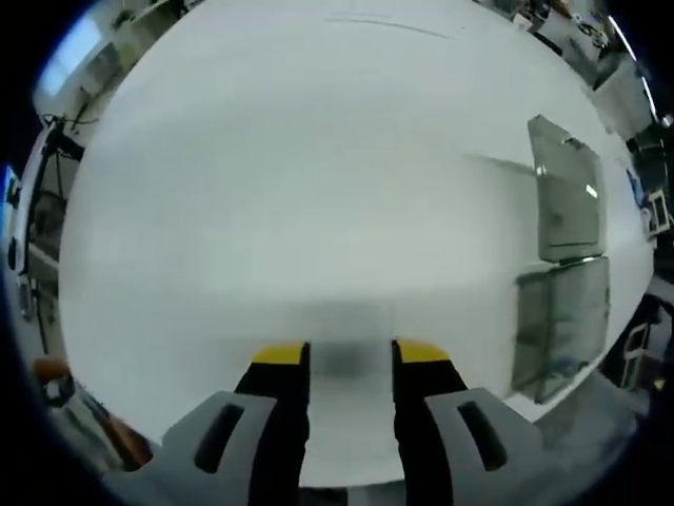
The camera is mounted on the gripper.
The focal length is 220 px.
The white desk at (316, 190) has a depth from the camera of 158 millimeters.
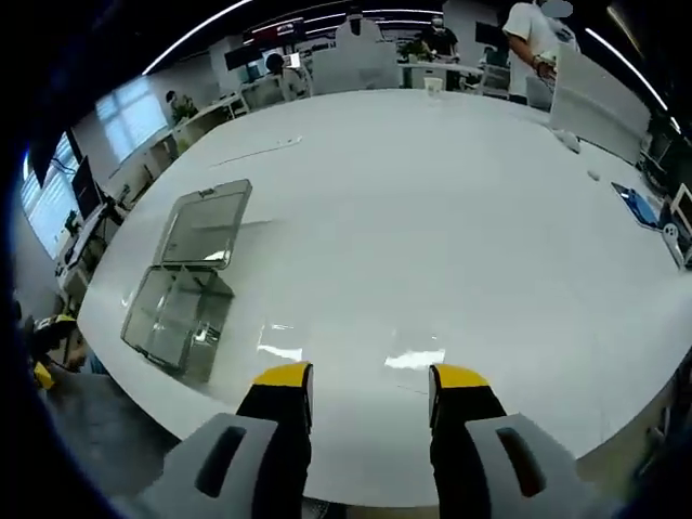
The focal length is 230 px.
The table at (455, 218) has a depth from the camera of 257 millimeters.
